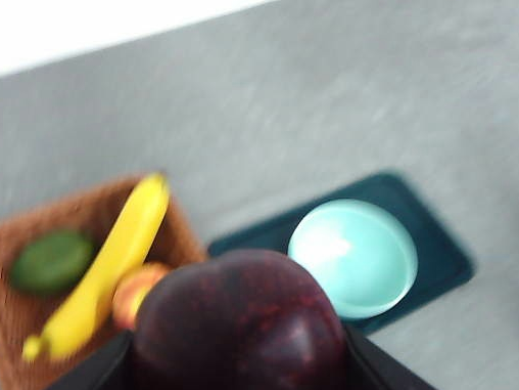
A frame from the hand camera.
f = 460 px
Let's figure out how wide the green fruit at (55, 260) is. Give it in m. 0.054 metres.
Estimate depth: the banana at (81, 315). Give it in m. 0.408 metres.
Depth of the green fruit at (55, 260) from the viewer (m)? 0.429 metres.
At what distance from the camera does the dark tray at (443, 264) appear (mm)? 520 millimetres.
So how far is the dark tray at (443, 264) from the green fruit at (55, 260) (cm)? 40.8 centimetres.
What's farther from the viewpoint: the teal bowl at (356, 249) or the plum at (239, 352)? The teal bowl.
